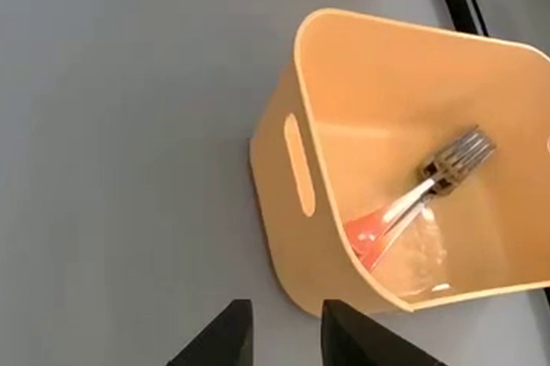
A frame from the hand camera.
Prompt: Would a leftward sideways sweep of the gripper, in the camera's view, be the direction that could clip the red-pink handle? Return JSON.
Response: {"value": "no"}

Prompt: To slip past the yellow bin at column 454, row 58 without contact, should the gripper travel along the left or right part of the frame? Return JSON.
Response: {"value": "left"}

